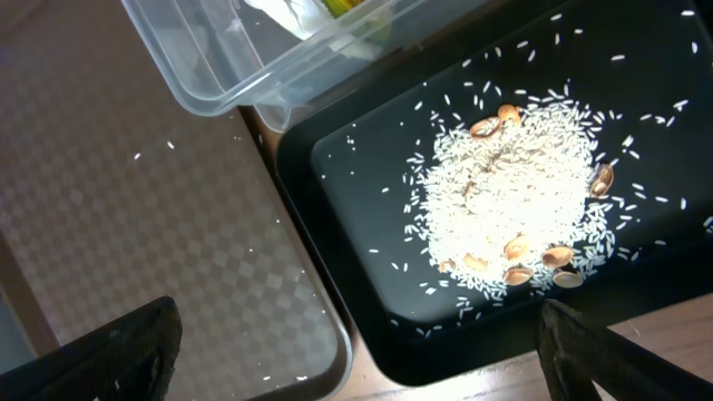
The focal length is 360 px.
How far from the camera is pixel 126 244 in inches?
12.30

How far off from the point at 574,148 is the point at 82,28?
0.380 metres

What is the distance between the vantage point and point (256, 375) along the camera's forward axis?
303mm

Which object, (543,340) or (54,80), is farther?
(54,80)

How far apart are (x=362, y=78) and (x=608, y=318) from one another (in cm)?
21.1

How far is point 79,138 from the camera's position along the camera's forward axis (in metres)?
0.307

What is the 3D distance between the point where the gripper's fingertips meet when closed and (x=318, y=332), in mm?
204

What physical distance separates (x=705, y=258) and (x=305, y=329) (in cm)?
26.5

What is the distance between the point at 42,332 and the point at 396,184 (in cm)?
37.2

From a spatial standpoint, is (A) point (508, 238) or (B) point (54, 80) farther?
(B) point (54, 80)

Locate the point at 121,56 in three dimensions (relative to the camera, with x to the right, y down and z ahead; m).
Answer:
(-0.185, -0.114, 0.286)

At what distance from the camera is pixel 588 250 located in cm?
23.2

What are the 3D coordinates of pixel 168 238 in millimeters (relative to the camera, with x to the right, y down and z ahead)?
(-155, 34, 302)

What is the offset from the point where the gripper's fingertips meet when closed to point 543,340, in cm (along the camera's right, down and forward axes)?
(4.9, 0.2, -0.2)

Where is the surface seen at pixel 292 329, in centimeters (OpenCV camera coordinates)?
(-4.9, 10.4, 28.9)

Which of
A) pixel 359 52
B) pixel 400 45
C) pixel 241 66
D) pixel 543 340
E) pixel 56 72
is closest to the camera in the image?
pixel 543 340

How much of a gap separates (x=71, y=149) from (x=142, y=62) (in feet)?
0.343

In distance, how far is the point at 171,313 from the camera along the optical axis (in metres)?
0.092

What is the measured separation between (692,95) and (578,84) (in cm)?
6.1

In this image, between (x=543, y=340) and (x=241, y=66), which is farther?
(x=241, y=66)

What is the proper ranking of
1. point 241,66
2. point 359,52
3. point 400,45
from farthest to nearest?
point 241,66 → point 400,45 → point 359,52

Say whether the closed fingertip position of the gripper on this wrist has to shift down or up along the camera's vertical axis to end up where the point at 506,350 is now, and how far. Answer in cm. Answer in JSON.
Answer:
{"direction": "down", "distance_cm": 6.2}

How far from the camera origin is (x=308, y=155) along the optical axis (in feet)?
0.869

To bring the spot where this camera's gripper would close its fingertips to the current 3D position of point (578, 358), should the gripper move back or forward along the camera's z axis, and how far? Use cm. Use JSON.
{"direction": "back", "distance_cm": 1.7}

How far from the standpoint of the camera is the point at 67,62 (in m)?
0.299

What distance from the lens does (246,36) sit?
0.262 m

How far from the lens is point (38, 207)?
0.328m
